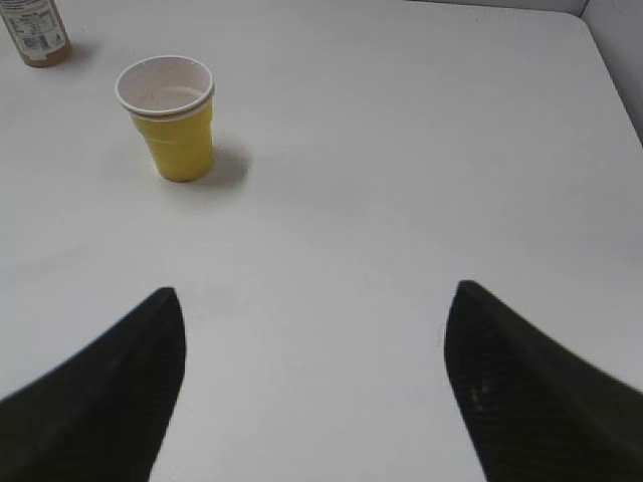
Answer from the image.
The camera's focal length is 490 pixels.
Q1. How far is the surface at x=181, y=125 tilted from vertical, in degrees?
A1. ~7 deg

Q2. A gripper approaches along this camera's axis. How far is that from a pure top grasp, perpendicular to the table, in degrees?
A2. ~35 deg

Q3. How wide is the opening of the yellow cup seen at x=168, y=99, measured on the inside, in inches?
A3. ~2.6 in

